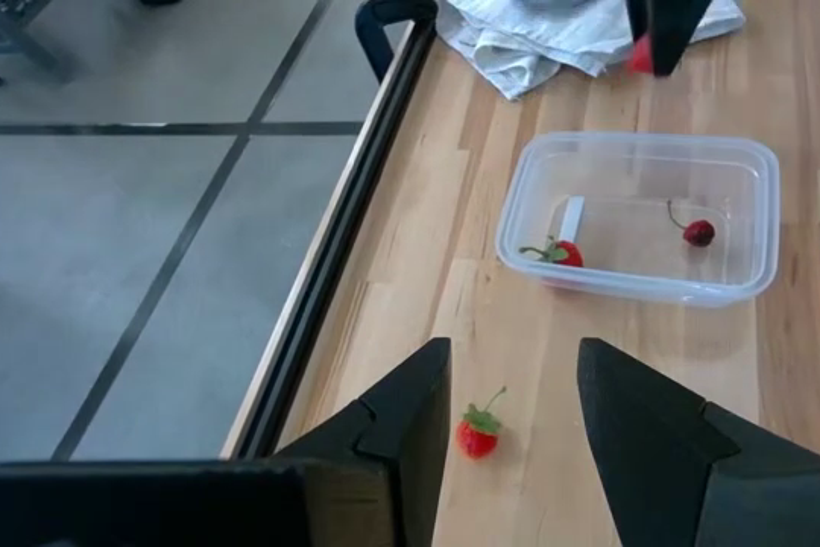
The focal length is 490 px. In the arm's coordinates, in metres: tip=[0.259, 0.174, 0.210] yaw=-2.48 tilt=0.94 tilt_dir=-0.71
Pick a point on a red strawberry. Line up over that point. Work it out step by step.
Red strawberry: pixel (561, 252)
Where the gripper would land: (595, 502)
Offset right in the image ≈ -0.004 m
Offset up in the image ≈ 0.171 m
Image right, in the arm's axes = (cos(yaw), sin(yaw)) = (cos(-2.48), sin(-2.48)) = (-0.789, -0.614)
Image up, in the arm's axes = (-sin(yaw), cos(yaw)) = (0.614, -0.789)
Move = offset right * image right + offset up * image up = -0.004 * (-0.789, -0.614) + 0.171 * (0.614, -0.789) = (0.108, -0.132) m
New position = tip + move = (0.259, 0.174) + (0.108, -0.132) = (0.367, 0.042) m
Length of the move = sqrt(0.108^2 + (-0.132)^2) = 0.171 m
Lined up to begin with (within 0.02 m)? 0.171 >= 0.02, so no
